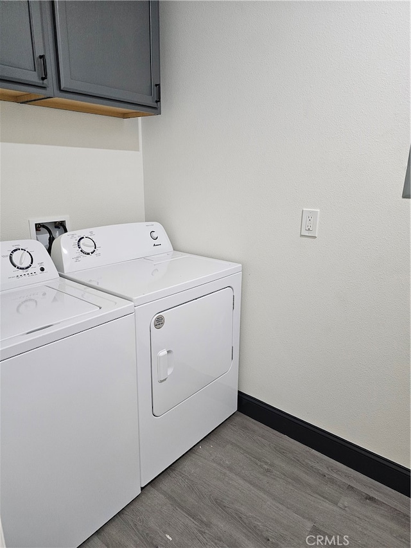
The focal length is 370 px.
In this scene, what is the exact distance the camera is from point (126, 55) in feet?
5.51

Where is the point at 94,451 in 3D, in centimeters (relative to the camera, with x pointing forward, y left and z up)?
(128, 38, -61)

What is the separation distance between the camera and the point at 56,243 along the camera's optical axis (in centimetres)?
168

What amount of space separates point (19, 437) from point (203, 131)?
1.52 m

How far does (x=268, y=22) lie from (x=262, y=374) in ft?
5.24

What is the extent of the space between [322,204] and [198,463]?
4.12 feet

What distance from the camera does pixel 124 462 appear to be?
1.40m

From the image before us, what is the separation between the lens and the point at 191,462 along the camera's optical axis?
66.2 inches

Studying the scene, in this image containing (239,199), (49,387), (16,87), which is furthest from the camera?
(239,199)

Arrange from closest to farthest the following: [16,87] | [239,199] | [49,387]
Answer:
[49,387], [16,87], [239,199]

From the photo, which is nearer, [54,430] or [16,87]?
[54,430]

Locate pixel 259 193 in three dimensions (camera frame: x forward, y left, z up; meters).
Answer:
(1.72, -0.25, 0.37)

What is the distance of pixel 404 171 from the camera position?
4.33 feet

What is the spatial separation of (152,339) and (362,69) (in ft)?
4.10

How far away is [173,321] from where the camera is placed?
4.88 ft

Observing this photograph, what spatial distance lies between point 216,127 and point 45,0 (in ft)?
2.72

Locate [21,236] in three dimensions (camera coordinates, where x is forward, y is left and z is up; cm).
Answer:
(173, 85, 18)

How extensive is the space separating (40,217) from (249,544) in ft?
5.30

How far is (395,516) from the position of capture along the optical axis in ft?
4.68

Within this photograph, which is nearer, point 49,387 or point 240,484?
point 49,387

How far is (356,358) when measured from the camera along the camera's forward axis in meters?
1.57

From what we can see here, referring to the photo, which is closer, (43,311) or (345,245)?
(43,311)

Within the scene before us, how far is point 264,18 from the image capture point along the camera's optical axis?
5.08 feet
